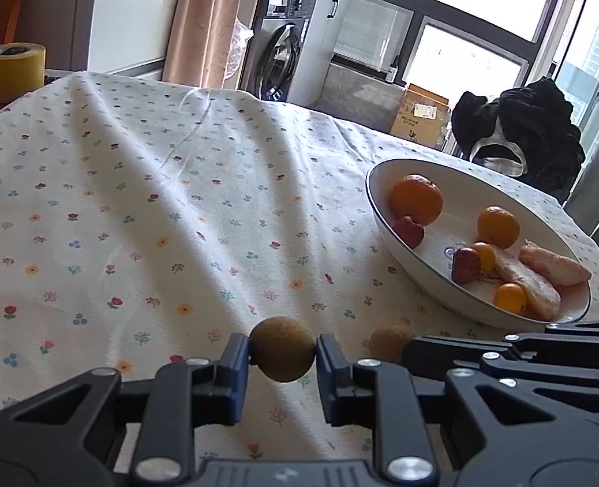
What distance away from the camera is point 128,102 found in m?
0.420

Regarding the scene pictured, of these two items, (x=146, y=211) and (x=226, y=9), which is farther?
(x=226, y=9)

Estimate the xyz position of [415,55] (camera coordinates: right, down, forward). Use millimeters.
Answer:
(794, -1276, 2649)

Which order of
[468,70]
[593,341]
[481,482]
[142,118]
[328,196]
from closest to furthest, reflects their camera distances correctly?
[481,482]
[593,341]
[328,196]
[142,118]
[468,70]

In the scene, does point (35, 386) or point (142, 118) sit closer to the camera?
point (35, 386)

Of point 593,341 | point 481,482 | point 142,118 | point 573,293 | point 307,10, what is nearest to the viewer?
point 481,482

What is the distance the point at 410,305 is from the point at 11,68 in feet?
1.444

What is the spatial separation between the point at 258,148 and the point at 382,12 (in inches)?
106.11

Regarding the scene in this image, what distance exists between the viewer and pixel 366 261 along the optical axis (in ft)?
0.998

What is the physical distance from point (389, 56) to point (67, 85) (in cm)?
271.2

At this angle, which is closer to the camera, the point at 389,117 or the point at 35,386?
the point at 35,386

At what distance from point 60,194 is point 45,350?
0.134m

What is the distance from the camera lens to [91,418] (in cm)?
6.9

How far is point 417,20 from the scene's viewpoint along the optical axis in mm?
2502

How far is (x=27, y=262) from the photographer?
0.679 feet

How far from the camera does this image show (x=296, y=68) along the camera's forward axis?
2.138 meters

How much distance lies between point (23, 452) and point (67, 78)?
479 millimetres

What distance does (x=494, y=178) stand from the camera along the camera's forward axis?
0.557 metres

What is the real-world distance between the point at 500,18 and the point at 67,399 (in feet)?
9.855

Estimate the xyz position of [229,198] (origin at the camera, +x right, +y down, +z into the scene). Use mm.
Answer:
(-53, -34, 322)

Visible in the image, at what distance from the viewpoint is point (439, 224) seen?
0.365 m

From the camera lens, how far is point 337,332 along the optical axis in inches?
9.41

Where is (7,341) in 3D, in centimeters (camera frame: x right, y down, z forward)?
(-13.8, 4.7, 16.6)
